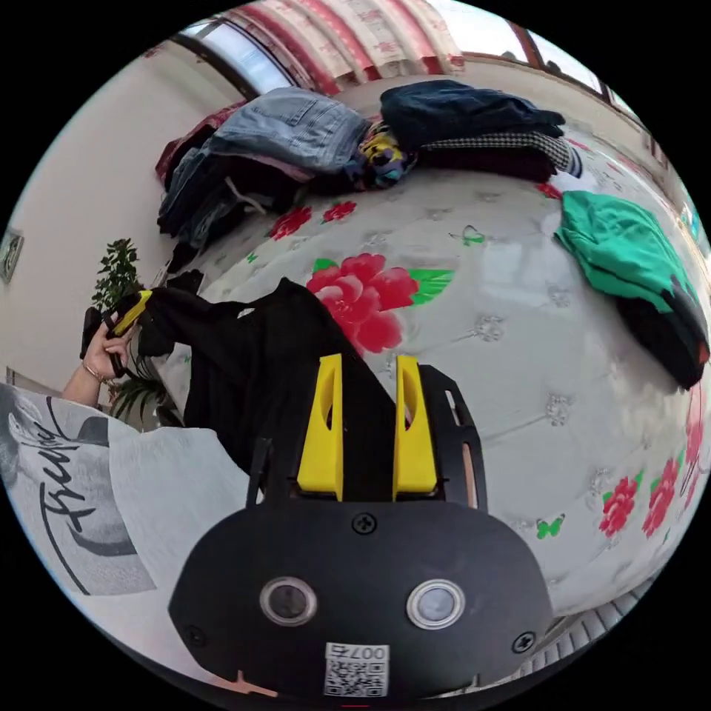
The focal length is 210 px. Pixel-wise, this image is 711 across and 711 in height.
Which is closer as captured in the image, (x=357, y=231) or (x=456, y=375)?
(x=456, y=375)

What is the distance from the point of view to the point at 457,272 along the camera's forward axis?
250 mm

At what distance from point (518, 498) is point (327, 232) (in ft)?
1.744

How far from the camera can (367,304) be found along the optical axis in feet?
0.940

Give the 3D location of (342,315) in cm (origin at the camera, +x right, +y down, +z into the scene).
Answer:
(-1.6, -6.7, 29.7)

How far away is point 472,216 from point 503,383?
0.283 metres

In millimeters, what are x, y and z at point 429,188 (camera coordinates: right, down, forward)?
(157, -361, 327)

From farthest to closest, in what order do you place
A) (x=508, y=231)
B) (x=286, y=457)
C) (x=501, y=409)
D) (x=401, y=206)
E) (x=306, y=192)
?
(x=306, y=192) → (x=401, y=206) → (x=508, y=231) → (x=501, y=409) → (x=286, y=457)

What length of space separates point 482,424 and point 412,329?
137 millimetres

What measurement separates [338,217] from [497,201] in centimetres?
33.0

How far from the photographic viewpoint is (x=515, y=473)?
15.8cm

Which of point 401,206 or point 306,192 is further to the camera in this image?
point 306,192

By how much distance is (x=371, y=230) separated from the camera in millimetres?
340

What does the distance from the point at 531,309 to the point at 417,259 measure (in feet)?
0.569

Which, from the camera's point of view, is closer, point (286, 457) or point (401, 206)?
point (286, 457)

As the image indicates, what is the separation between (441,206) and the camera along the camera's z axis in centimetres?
30.0

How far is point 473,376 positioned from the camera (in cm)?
20.7

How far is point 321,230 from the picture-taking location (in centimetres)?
40.3

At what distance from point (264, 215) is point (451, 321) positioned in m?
0.711

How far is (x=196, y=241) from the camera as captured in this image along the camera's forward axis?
670mm

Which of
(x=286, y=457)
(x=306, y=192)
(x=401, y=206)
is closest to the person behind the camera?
(x=286, y=457)

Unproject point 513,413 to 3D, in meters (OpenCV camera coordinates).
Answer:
(0.169, 0.054, 0.179)

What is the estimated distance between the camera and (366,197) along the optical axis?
0.389 metres
